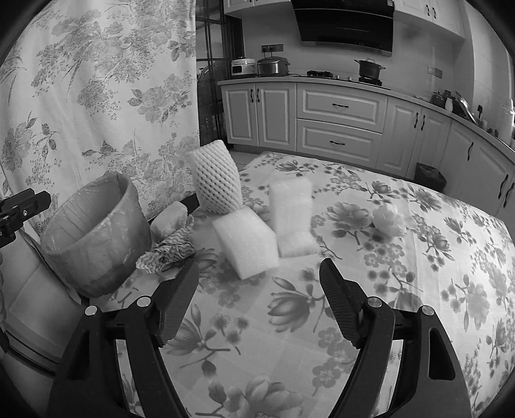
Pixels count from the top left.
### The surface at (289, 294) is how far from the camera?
21.6 cm

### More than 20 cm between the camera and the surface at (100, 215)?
Yes

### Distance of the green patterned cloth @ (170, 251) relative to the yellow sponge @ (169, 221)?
4.3 cm

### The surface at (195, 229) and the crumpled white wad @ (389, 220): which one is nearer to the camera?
The crumpled white wad @ (389, 220)

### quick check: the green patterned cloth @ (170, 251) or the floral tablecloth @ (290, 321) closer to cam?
The floral tablecloth

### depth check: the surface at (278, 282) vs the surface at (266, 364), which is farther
The surface at (278, 282)

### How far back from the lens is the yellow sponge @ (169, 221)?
26.1 cm

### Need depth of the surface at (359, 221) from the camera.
29.6 cm

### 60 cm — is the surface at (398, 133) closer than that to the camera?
No

